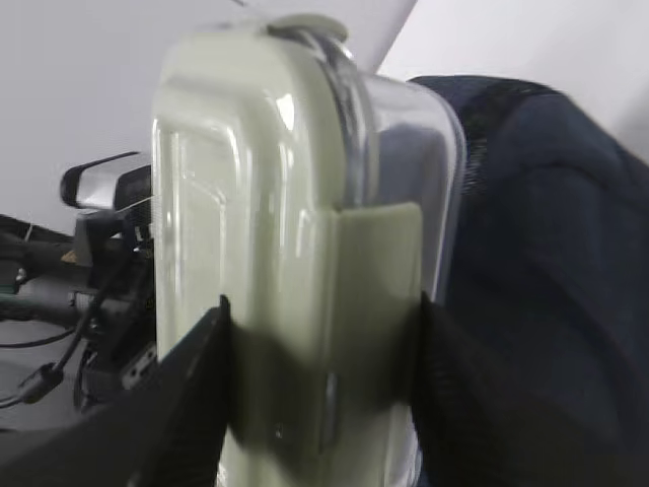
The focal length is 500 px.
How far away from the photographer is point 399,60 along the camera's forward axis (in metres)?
0.70

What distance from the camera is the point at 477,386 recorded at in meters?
0.08

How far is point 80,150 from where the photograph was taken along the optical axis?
75.5 cm

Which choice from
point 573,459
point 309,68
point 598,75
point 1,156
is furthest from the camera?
point 1,156

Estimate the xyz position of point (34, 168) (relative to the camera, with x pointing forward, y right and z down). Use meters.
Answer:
(0.760, -0.442, -0.085)

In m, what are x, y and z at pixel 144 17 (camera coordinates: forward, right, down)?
(0.679, -0.247, -0.280)

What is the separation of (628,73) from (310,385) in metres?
0.39

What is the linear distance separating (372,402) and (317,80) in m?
0.06

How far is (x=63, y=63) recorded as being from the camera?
693 millimetres

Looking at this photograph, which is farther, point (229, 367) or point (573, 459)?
point (229, 367)

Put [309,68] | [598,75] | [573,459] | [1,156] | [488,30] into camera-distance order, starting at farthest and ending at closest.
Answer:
[1,156]
[488,30]
[598,75]
[309,68]
[573,459]

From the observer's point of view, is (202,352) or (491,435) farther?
(202,352)

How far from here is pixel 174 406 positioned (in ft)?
0.25

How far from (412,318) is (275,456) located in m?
0.04

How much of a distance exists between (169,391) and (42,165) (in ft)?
2.63

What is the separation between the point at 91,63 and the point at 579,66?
2.008 feet

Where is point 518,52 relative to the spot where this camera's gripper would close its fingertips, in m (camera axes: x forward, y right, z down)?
(0.369, 0.189, -0.194)

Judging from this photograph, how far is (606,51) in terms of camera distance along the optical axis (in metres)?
0.40

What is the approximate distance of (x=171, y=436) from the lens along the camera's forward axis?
0.07 metres

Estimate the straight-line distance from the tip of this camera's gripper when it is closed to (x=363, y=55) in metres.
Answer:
0.71

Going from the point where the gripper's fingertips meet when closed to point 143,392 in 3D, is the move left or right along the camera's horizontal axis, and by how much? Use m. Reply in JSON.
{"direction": "left", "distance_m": 0.028}

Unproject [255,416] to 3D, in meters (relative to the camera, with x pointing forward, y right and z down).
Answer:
(0.103, -0.015, 0.039)

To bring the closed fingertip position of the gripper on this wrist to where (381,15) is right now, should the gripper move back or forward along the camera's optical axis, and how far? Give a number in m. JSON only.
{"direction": "forward", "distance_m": 0.616}

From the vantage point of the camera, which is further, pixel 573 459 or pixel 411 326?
pixel 411 326

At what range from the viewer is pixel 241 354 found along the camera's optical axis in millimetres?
104

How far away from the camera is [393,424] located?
0.338 ft

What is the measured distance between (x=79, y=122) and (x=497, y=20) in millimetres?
583
